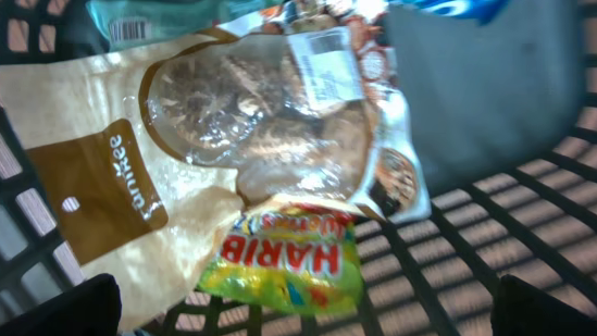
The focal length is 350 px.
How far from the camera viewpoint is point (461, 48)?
26.6 centimetres

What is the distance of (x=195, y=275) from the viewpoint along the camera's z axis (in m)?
0.217

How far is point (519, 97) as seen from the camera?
0.909ft

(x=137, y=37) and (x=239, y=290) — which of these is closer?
(x=137, y=37)

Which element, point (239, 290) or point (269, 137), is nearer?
point (269, 137)

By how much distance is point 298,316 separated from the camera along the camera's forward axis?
8.92 inches

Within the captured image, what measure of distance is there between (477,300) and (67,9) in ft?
1.017

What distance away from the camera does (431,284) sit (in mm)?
209

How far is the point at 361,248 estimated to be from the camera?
0.252 metres

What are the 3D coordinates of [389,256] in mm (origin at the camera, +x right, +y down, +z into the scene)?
(62, 60, 239)

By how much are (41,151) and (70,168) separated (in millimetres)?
17

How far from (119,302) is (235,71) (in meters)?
0.160

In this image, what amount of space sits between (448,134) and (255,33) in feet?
0.559

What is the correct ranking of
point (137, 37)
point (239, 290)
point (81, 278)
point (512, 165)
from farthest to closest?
point (512, 165) → point (239, 290) → point (137, 37) → point (81, 278)

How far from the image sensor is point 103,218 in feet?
0.679

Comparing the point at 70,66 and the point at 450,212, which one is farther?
the point at 450,212

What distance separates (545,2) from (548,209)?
153mm

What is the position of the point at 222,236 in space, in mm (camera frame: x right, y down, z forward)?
(-48, 43, 221)

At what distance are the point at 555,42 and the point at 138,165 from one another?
0.313 metres

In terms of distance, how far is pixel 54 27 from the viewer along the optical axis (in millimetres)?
233

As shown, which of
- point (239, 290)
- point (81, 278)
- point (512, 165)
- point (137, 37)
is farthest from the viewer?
point (512, 165)

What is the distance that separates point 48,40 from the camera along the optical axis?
231mm

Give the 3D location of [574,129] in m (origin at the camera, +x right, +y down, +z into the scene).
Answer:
(0.214, -0.029, 0.270)
